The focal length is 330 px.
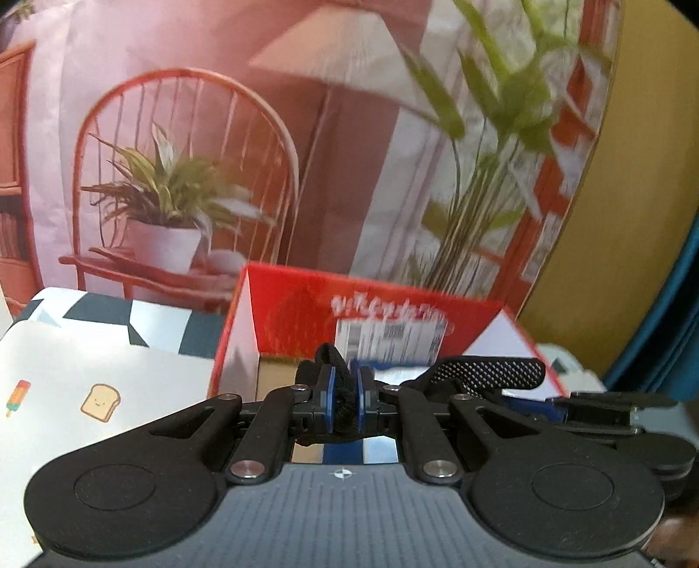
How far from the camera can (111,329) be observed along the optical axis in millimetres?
338

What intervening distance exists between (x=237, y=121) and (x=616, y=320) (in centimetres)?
82.2

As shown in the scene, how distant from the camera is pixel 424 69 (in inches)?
14.80

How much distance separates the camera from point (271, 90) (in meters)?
0.377

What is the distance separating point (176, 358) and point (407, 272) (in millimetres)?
404

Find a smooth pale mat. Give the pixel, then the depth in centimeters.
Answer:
[109, 385], 27.3 centimeters

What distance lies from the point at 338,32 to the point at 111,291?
59.6 centimetres

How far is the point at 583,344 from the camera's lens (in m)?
0.592

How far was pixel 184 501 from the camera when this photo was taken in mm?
45

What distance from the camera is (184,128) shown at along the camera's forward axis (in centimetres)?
38.6

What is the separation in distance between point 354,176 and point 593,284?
54.1 cm

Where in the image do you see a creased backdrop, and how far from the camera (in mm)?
(196, 130), 393 mm

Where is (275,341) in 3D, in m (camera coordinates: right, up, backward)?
(-0.076, -0.051, -0.351)

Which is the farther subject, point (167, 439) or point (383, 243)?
point (383, 243)

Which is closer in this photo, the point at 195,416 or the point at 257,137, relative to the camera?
the point at 195,416

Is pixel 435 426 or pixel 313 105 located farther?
pixel 313 105

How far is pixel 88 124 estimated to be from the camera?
345 mm

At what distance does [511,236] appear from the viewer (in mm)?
542

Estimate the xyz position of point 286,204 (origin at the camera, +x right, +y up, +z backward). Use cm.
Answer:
(-8.7, 13.6, -47.9)
